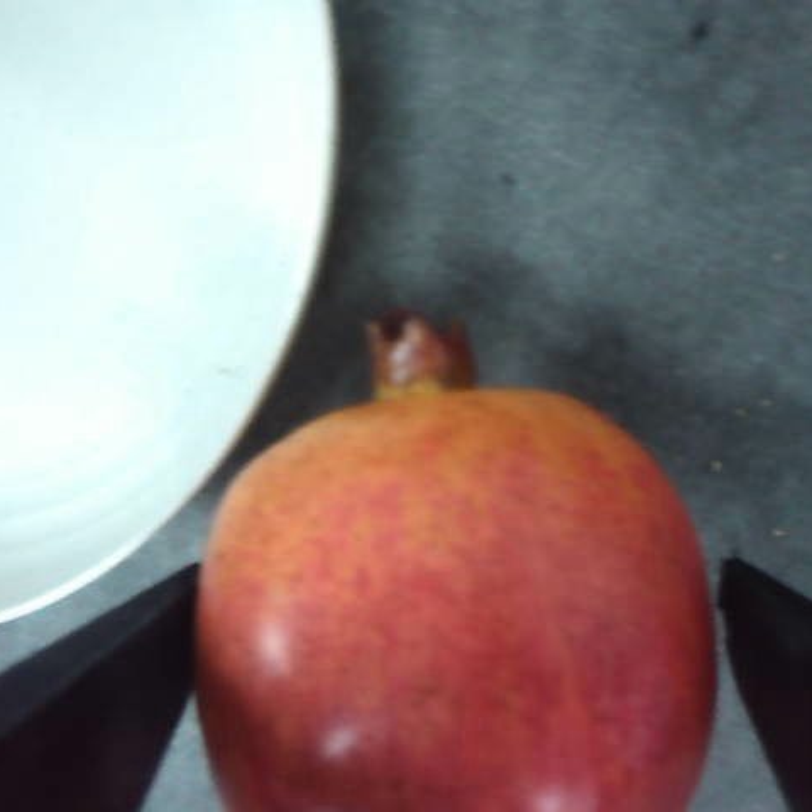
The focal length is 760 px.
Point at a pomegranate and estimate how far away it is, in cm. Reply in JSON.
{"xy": [454, 616], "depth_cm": 8.4}
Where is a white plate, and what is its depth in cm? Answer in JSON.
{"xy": [122, 156], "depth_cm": 16.0}
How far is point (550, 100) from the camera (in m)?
0.15
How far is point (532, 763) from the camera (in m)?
0.08
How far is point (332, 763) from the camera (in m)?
0.08
